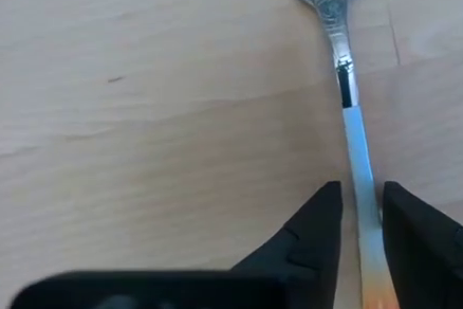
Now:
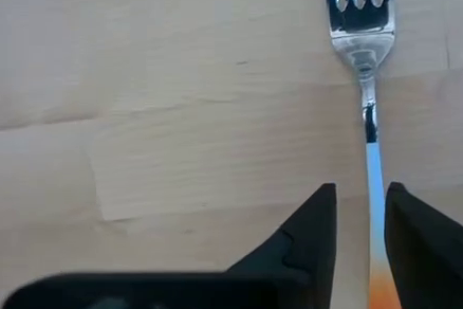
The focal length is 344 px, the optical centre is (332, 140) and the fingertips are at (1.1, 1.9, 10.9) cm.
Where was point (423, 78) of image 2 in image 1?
[371, 80]
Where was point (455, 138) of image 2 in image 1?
[416, 152]
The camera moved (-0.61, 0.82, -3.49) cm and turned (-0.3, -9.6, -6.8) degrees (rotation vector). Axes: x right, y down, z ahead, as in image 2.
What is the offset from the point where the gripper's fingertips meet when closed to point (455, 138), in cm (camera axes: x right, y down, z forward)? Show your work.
Same point in image 1: (416, 152)
Lens distortion: small
With the camera's turn undone = (416, 152) rotated by (0.3, 9.6, 6.8) degrees = (478, 165)
Parallax in y = 165 - 138 = 27 px
Pixels from centre = 165 - 140 = 25 px
Depth = (focal length * move down - pixels from centre * move ahead) / parallax = (344 * 0.82 - 25 * (-3.49)) / 27 = (282.08 - (-87.25)) / 27 = 369.33 / 27 = 13.7 cm
Right of the camera = (x - centre x) * depth / focal length = (455 - 332) * 13.7 / 344 = 4.9 cm
Down from the camera = (y - centre y) * depth / focal length = (138 - 140) * 13.7 / 344 = -0.1 cm
From the fingertips = (right, down, depth) - fingertips = (4.9, -0.1, 13.7) - (1.1, 1.9, 10.9) = (3.8, -2.0, 2.8) cm
Between the fingers? no
